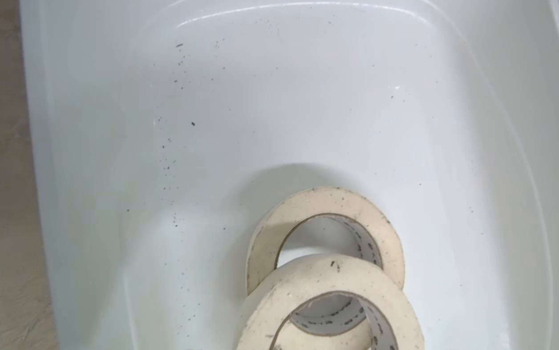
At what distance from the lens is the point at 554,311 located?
0.685 ft

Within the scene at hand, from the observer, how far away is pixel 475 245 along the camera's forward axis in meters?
0.25

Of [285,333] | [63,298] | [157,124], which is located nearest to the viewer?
[63,298]

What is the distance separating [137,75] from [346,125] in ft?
0.53

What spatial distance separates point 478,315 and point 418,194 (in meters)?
0.12

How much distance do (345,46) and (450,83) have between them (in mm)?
108

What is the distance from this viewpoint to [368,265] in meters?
0.17

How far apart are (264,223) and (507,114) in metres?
0.23

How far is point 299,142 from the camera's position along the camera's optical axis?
0.25m

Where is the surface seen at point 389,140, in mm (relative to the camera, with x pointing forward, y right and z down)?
(258, 99, -29)

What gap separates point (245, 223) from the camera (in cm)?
23.5

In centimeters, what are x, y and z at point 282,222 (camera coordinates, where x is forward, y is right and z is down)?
(20.3, 0.3, 3.1)

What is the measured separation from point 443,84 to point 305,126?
14.3 centimetres

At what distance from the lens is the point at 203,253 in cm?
22.9

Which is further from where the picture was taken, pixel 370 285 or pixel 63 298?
pixel 370 285

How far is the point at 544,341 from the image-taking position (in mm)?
218

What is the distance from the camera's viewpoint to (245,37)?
256mm

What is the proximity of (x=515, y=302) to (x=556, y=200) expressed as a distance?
0.327 ft

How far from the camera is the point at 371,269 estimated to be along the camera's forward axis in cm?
16.8

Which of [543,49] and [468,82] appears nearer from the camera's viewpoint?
[543,49]

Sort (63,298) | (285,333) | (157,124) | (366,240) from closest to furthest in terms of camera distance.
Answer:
1. (63,298)
2. (285,333)
3. (366,240)
4. (157,124)

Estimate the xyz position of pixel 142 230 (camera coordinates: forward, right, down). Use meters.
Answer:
(0.223, -0.093, 0.037)

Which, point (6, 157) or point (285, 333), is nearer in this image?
point (285, 333)
